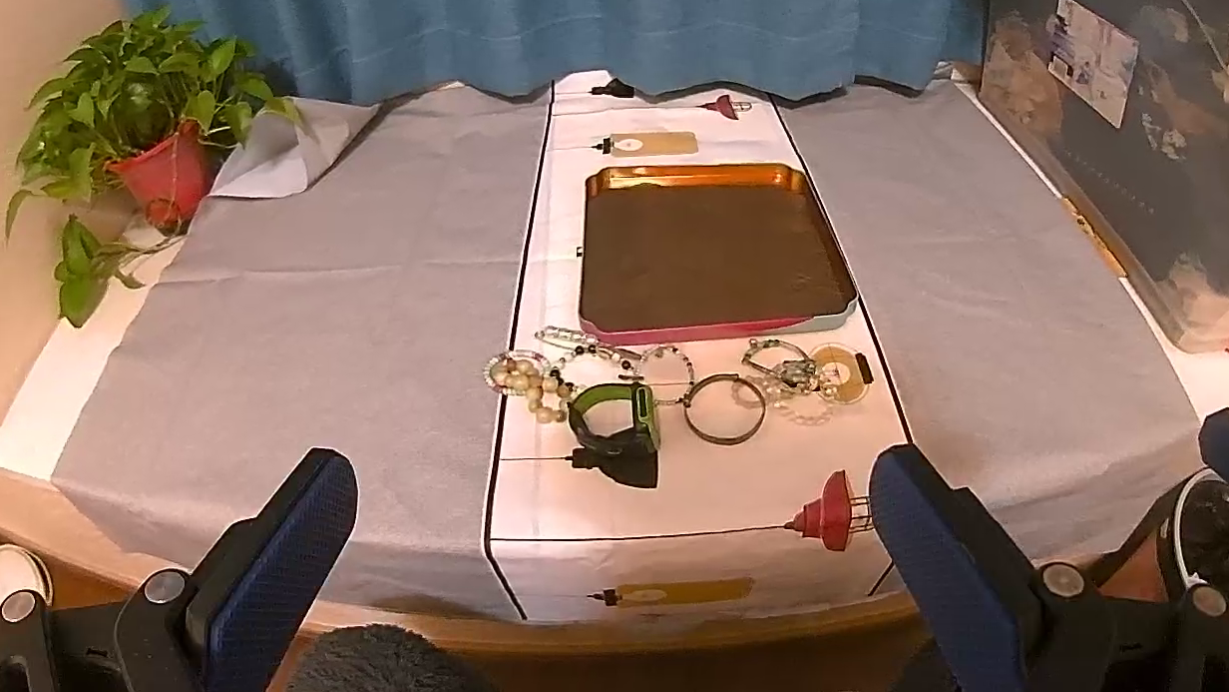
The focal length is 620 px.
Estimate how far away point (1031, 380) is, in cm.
45.2
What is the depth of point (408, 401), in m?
0.496
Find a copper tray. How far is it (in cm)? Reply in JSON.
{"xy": [691, 251], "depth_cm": 61.9}
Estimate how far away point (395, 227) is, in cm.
68.6
